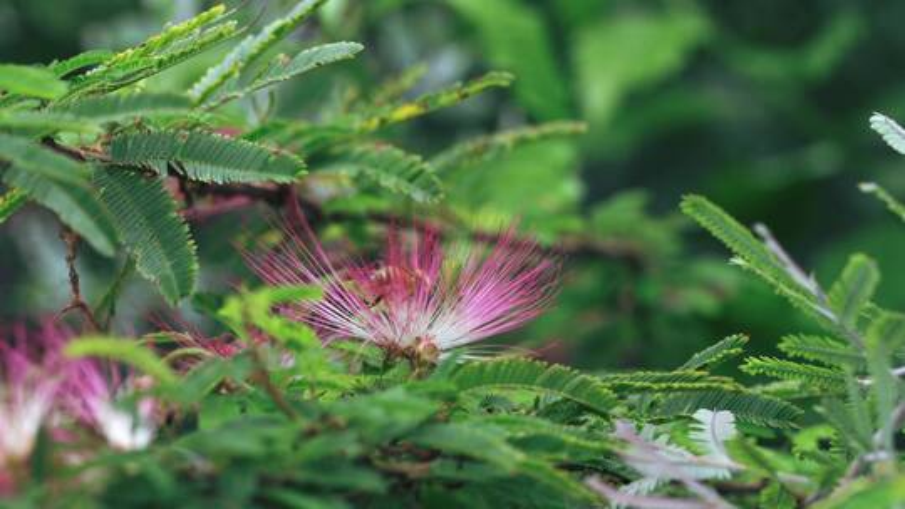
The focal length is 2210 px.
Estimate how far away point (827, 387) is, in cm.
34.0
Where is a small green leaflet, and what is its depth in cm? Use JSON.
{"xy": [206, 156], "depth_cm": 34.0}
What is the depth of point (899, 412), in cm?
30.9
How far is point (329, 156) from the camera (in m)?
0.412
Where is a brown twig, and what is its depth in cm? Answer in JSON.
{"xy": [76, 282], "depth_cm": 34.9}
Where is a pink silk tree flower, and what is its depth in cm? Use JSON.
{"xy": [416, 288], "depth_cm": 34.2}
